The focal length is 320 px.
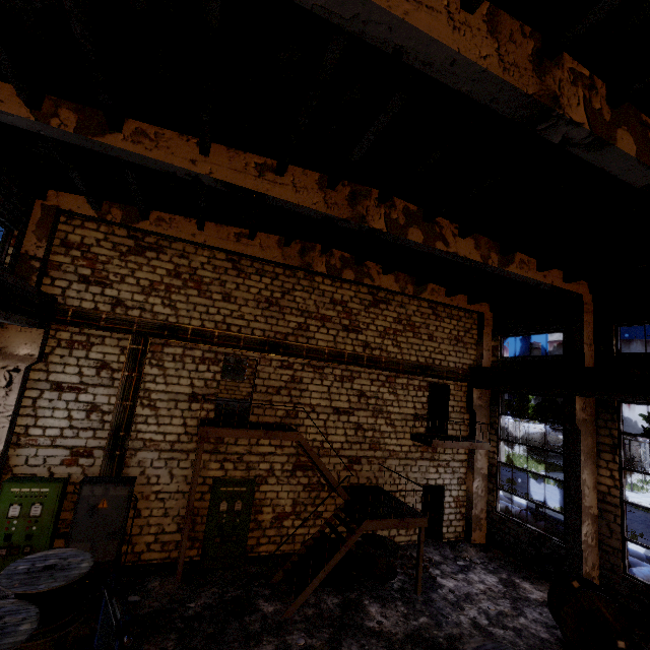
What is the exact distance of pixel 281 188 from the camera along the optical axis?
25.6 feet

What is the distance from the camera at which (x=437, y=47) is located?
396 centimetres

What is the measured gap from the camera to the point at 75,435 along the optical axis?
31.3ft

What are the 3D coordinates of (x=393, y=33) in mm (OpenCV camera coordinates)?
(815, -3473, 3865)

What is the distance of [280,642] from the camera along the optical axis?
24.6ft

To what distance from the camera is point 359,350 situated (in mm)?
13312

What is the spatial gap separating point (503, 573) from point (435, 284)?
11.3 meters

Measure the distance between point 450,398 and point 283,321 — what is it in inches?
331

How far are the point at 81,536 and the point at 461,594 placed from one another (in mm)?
11307

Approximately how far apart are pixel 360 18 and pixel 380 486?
13438 millimetres

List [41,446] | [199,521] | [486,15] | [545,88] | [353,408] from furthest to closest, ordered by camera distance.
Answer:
[353,408], [199,521], [41,446], [545,88], [486,15]

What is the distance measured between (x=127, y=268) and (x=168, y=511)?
782cm

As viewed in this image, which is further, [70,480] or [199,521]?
[199,521]

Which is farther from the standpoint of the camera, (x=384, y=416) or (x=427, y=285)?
(x=427, y=285)

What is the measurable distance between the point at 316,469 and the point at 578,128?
11740 mm

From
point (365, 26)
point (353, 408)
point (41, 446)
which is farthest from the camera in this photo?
point (353, 408)

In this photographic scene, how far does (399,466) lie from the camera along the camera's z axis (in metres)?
13.4

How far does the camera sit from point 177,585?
880cm

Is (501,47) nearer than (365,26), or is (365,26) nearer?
(365,26)

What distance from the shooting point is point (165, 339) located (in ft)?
34.9

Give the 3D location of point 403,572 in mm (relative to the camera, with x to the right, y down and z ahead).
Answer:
(2639, 8293, 10898)

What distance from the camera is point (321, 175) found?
8.23 m

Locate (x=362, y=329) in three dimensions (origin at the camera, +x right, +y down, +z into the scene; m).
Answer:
(1.54, 0.19, 13.48)
